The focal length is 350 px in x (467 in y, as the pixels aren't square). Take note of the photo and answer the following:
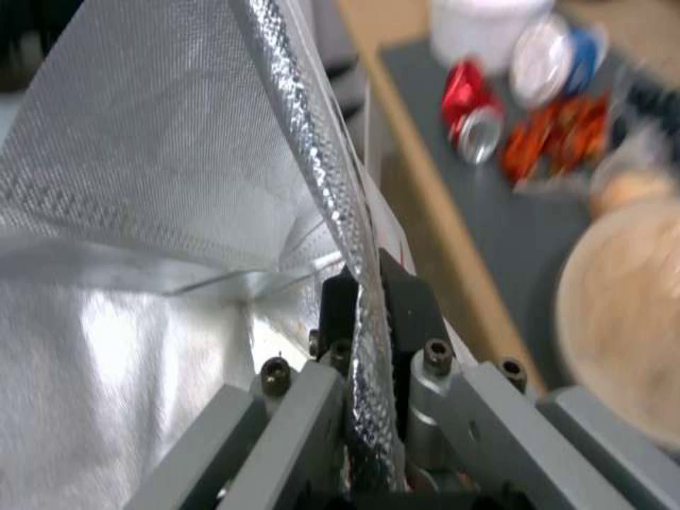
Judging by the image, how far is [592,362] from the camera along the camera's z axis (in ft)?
0.913

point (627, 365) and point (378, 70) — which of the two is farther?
point (378, 70)

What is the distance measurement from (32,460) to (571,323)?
1.248 feet

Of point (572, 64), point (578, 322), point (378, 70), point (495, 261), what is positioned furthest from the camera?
point (378, 70)

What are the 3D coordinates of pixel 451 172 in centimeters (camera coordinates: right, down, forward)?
(15.4, -8.7, 47.2)

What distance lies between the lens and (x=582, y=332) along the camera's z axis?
292 millimetres

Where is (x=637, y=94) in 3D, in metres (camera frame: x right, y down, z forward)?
(0.447, -0.182, 0.507)

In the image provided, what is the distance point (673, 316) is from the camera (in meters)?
0.308

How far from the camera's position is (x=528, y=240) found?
401 mm

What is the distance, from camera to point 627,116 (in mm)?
483

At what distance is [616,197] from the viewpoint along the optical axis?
36.7 centimetres

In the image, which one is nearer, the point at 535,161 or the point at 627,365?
the point at 627,365

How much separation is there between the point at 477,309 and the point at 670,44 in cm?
58.3

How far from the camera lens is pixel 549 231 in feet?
1.330

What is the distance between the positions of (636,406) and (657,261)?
13.3cm

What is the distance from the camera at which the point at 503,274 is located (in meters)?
0.381

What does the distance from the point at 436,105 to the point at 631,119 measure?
27.1cm

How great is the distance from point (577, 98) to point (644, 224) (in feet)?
0.779

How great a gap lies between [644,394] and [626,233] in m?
0.116

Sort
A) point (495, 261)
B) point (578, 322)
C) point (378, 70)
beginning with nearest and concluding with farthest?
1. point (578, 322)
2. point (495, 261)
3. point (378, 70)

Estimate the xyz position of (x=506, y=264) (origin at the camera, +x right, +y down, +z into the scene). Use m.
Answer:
(0.189, 0.007, 0.387)

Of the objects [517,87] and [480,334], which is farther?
[517,87]

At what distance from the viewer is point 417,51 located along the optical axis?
65.2 centimetres
